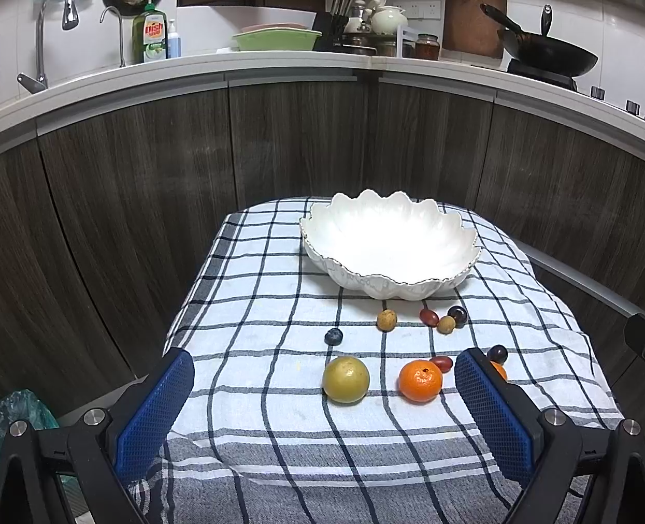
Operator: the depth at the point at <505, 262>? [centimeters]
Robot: Roughly 51.3 cm.
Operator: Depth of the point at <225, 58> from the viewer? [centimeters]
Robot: Roughly 51.2 cm.
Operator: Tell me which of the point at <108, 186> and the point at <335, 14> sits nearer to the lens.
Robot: The point at <108, 186>.
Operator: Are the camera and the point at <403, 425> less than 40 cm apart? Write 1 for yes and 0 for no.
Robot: 1
